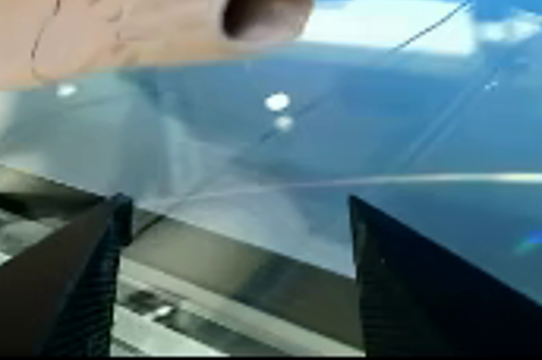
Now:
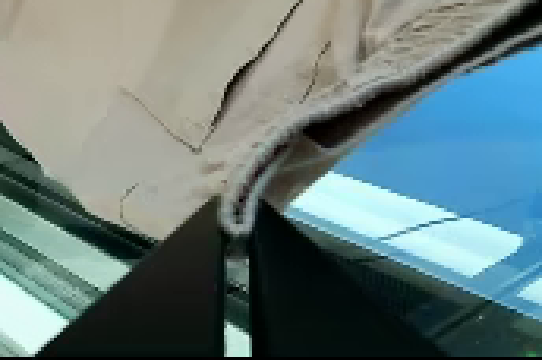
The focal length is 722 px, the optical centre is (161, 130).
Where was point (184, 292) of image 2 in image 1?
on the gripper
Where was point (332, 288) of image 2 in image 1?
on the gripper
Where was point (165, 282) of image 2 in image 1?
on the gripper
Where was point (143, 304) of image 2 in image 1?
on the gripper
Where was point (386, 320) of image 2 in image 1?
on the gripper
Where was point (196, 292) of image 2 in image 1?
on the gripper
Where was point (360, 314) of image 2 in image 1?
on the gripper
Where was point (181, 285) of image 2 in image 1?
on the gripper
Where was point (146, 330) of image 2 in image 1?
on the gripper
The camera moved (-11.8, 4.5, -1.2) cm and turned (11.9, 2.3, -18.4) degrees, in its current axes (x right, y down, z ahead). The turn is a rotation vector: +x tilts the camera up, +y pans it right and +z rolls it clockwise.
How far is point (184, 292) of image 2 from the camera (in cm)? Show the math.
Match in image 1: it moves with the camera, so can't triangulate
Estimated depth: about 11.3 cm
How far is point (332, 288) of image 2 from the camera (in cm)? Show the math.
Match in image 1: it moves with the camera, so can't triangulate
Estimated depth: about 11.5 cm
